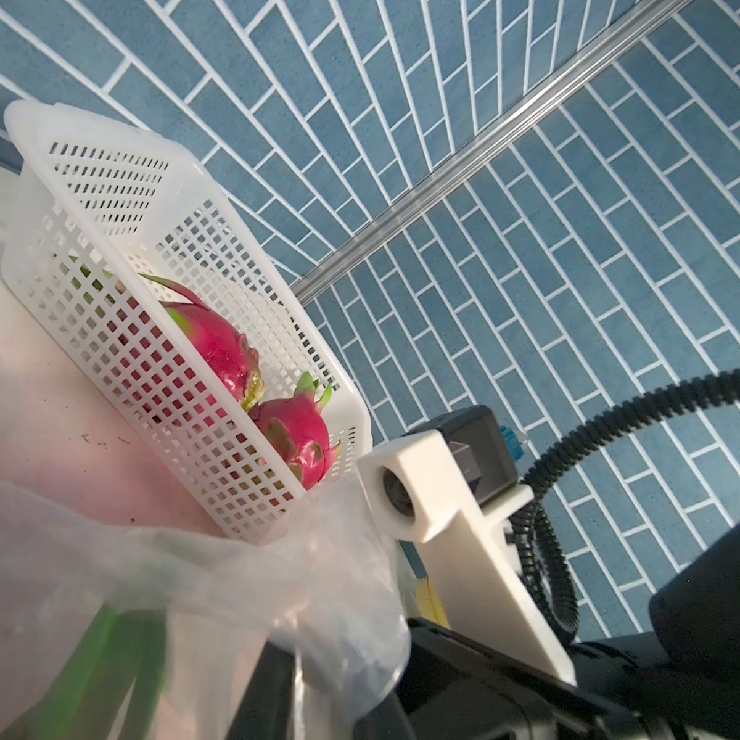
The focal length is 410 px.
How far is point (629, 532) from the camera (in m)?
0.59
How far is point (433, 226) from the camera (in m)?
0.72
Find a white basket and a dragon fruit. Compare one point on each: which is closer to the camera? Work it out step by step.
White basket: pixel (121, 209), depth ≈ 38.7 cm
Dragon fruit: pixel (227, 353), depth ≈ 30.6 cm
Compare the depths: 30.6 < 38.7
Closer to the camera: dragon fruit
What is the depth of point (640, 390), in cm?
58.6
